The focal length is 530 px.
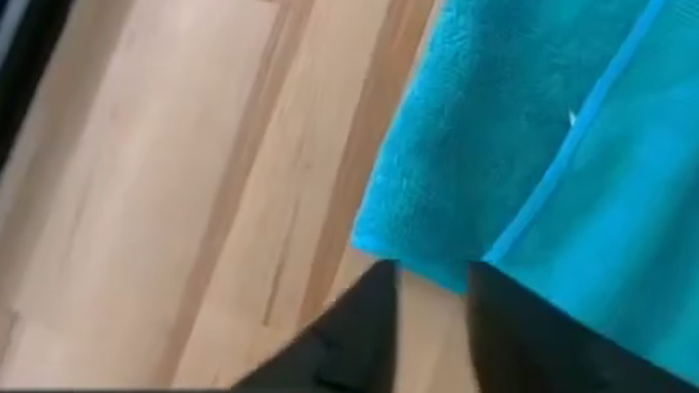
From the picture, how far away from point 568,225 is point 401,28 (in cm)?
9.5

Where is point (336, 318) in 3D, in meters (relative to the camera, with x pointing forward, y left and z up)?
(0.077, 0.002, -0.018)

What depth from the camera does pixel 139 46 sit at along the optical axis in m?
0.215

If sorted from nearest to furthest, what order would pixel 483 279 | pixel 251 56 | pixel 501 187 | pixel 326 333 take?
pixel 326 333, pixel 483 279, pixel 501 187, pixel 251 56

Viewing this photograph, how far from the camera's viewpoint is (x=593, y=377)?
0.059 meters

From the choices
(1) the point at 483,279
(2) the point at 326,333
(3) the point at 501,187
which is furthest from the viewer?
(3) the point at 501,187

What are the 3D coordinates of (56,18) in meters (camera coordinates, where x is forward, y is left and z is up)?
(0.219, 0.116, 0.071)

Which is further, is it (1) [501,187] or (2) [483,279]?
(1) [501,187]

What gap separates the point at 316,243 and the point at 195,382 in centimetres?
6.8

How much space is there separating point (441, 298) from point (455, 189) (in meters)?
0.040

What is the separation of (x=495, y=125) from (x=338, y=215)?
0.214ft

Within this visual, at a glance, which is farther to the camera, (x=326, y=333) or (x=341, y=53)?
(x=341, y=53)

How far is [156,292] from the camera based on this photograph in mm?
205

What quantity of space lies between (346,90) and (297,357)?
0.148 metres

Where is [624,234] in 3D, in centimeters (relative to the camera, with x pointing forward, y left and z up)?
(17.5, -9.5, -1.3)

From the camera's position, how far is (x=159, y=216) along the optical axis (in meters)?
0.208

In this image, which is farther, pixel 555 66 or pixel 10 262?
pixel 10 262

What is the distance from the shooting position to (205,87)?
20.9 centimetres

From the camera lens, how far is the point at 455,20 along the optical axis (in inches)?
7.25

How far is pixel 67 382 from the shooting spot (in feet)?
0.681

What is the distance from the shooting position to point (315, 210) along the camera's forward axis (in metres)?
0.198

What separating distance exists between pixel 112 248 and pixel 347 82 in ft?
0.360

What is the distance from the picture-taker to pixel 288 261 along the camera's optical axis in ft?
0.649
